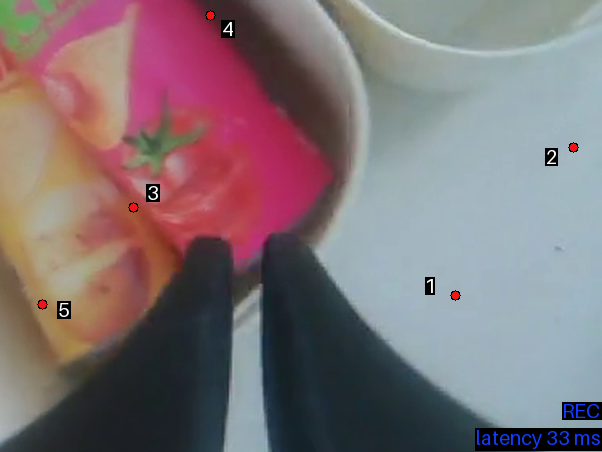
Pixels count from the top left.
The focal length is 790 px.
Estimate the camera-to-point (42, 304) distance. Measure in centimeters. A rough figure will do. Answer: 30
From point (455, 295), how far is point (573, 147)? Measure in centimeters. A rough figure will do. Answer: 8
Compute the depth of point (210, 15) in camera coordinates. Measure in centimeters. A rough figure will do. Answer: 29
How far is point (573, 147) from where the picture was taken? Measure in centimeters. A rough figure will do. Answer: 36
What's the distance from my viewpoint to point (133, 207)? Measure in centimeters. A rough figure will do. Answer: 30
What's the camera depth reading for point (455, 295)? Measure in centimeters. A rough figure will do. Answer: 37
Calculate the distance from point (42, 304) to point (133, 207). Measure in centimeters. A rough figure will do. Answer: 5
